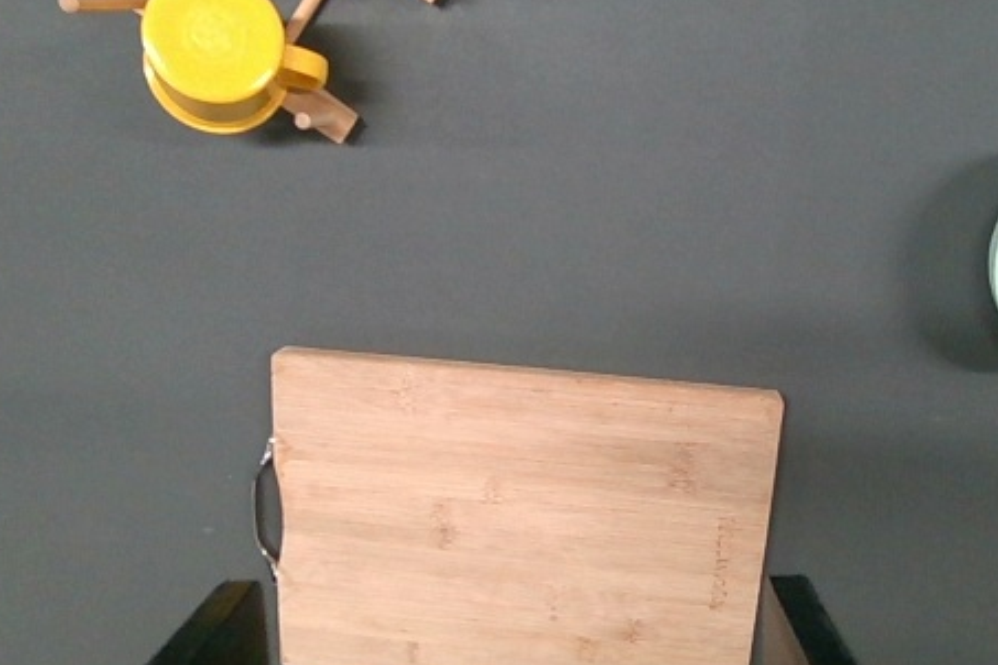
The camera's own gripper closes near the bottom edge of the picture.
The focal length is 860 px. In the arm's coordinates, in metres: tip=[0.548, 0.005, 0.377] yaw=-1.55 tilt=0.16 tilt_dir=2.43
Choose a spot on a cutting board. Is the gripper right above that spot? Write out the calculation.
Cutting board: at (523, 527)
Spot straight below the gripper: (619, 285)
Gap right in the picture ≈ -0.065 m
Gap up in the picture ≈ -0.161 m
Picture right, in the arm's axes = (cos(yaw), sin(yaw)) = (cos(-1.55), sin(-1.55)) = (0.021, -1.000)
Picture up, in the arm's axes = (-sin(yaw), cos(yaw)) = (1.000, 0.021)
Move = gap right × picture right + gap up × picture up = -0.065 × (0.021, -1.000) + (-0.161) × (1.000, 0.021) = (-0.162, 0.062) m
Target = tip + move = (0.548, 0.005) + (-0.162, 0.062) = (0.386, 0.067) m
Distance to move = √((-0.162)² + 0.062²) = 0.173 m
Lined up (within 0.02 m)? 0.173 ≥ 0.02, so no
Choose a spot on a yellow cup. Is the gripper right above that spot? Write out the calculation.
Yellow cup: at (217, 49)
Spot straight below the gripper: (619, 285)
Gap right in the picture ≈ -0.192 m
Gap up in the picture ≈ 0.140 m
Picture right, in the arm's axes = (cos(yaw), sin(yaw)) = (cos(-1.55), sin(-1.55)) = (0.021, -1.000)
Picture up, in the arm's axes = (-sin(yaw), cos(yaw)) = (1.000, 0.021)
Move = gap right × picture right + gap up × picture up = -0.192 × (0.021, -1.000) + 0.140 × (1.000, 0.021) = (0.136, 0.195) m
Target = tip + move = (0.548, 0.005) + (0.136, 0.195) = (0.684, 0.200) m
Distance to move = √(0.136² + 0.195²) = 0.238 m
Lined up (within 0.02 m)? 0.238 ≥ 0.02, so no
